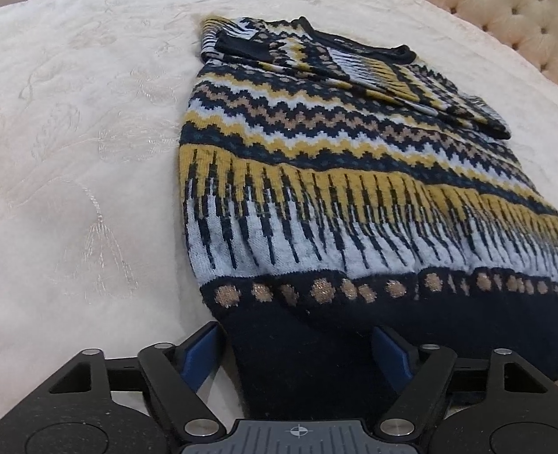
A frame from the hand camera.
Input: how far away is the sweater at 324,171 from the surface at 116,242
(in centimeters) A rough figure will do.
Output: A string stretched from the surface at 116,242 to the sweater at 324,171 would measure 13 cm.
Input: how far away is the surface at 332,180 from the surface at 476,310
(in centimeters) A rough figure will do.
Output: A string stretched from the surface at 476,310 to the surface at 332,180 would measure 11 cm.
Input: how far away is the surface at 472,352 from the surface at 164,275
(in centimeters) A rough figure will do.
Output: A string stretched from the surface at 164,275 to the surface at 472,352 would measure 15 cm.
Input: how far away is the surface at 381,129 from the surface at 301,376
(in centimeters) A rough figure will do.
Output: A string stretched from the surface at 301,376 to the surface at 381,129 would measure 21 cm.
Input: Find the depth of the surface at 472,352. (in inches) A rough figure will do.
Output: The surface at 472,352 appears at a camera distance of 5 in.
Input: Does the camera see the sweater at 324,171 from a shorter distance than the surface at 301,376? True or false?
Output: false
